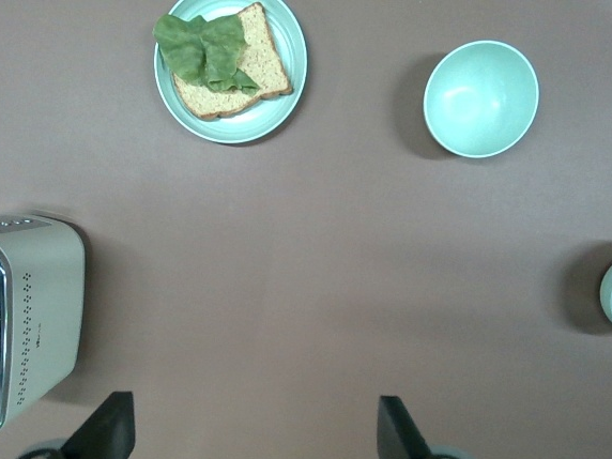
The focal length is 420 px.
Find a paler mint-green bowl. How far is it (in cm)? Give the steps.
Location: (480, 98)
Edge pixels: (481, 41), (481, 157)
Size in the image = 157 - 41 = 116 px
Actual size ≈ 13.6 cm
Depth = focal length · actual size / size in the image = 420 · 13.6 / 116 = 49.2 cm
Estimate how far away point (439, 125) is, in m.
0.54
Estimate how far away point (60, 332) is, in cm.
56.4
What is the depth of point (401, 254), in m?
0.59
